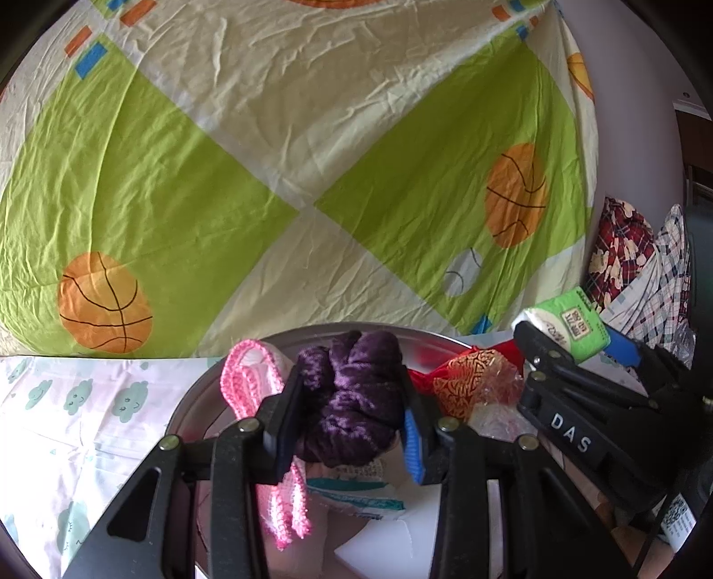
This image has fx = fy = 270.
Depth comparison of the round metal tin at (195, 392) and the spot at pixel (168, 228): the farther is the spot at pixel (168, 228).
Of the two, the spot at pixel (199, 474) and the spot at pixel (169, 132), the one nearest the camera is the spot at pixel (199, 474).
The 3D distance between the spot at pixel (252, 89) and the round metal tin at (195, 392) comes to 10.2 inches.
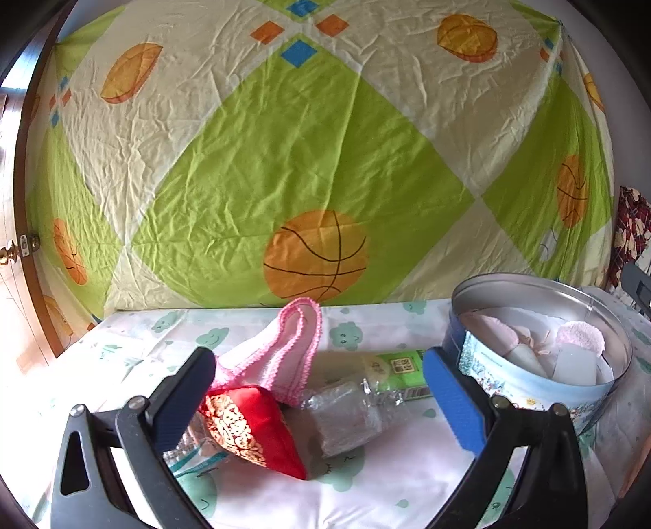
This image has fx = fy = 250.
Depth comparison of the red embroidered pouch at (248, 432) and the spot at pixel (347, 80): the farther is the spot at pixel (347, 80).
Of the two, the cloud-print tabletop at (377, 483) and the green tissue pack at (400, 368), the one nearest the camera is the cloud-print tabletop.
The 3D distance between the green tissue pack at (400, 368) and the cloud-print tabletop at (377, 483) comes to 4.4 inches.
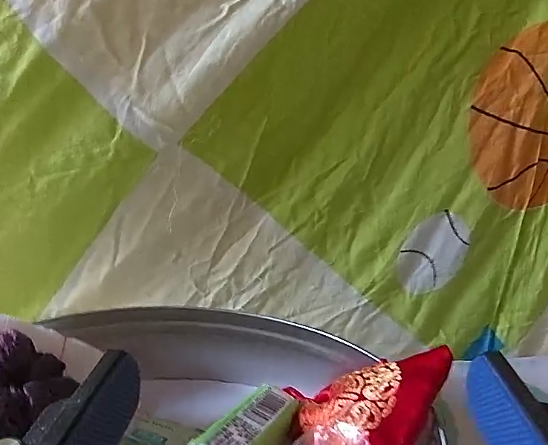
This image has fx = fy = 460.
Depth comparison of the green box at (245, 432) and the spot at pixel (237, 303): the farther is the spot at pixel (237, 303).
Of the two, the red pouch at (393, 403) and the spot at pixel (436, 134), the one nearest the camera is the red pouch at (393, 403).
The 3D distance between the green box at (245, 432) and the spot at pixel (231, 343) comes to 4.5 inches.
